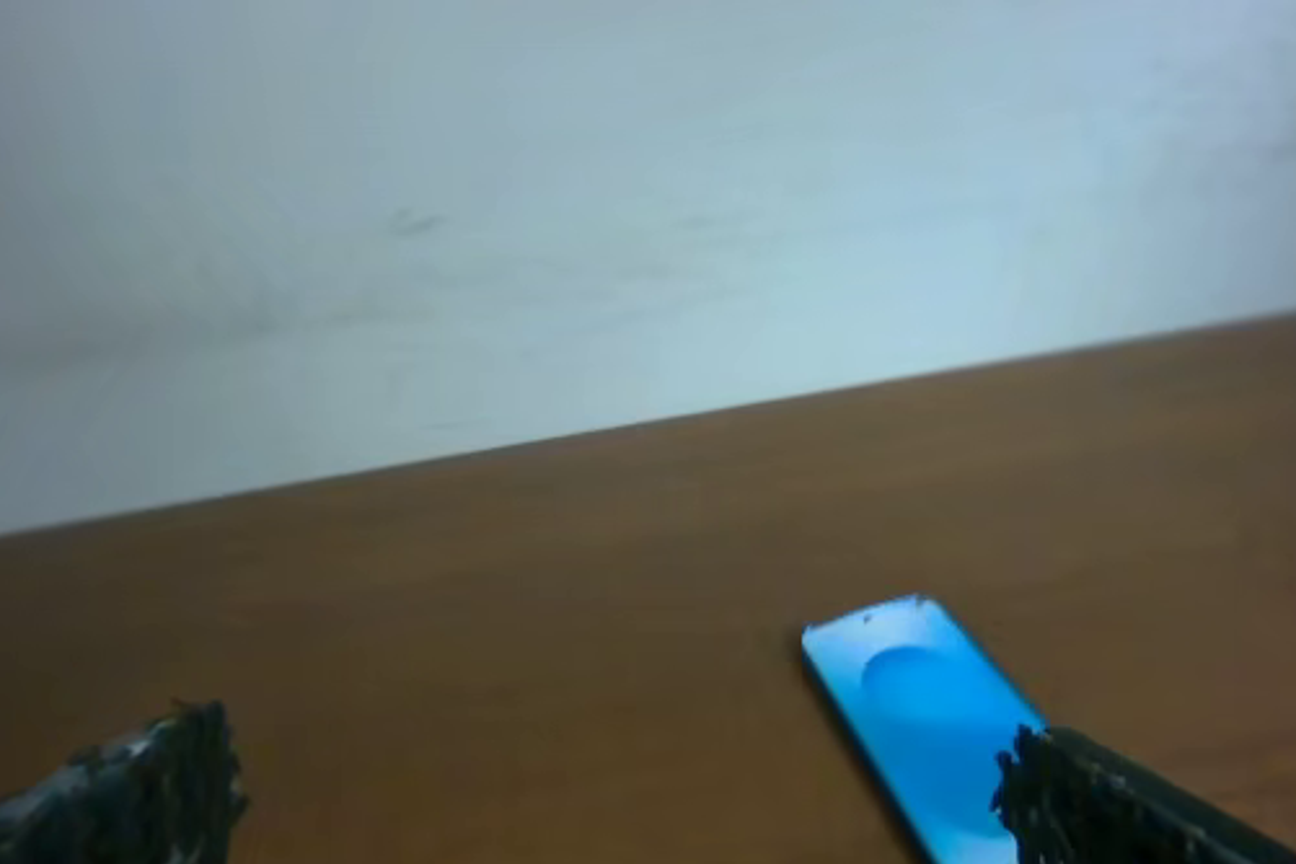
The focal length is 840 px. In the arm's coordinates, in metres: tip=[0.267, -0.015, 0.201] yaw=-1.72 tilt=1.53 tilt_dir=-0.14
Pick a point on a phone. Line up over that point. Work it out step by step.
Phone: at (932, 707)
Going straight down, the gripper lands: below the picture
Error right in the picture ≈ 0.102 m
Error up in the picture ≈ 0.199 m
Picture right, in the arm's axes = (cos(yaw), sin(yaw)) = (cos(-1.72), sin(-1.72)) = (-0.149, -0.989)
Picture up, in the arm's axes = (-sin(yaw), cos(yaw)) = (0.989, -0.149)
Move = error right * picture right + error up * picture up = 0.102 * (-0.149, -0.989) + 0.199 * (0.989, -0.149) = (0.182, -0.131) m
New position = tip + move = (0.267, -0.015) + (0.182, -0.131) = (0.449, -0.146) m
Length of the move = sqrt(0.182^2 + (-0.131)^2) = 0.224 m
Already lined up (within 0.02 m)? 0.224 >= 0.02, so no
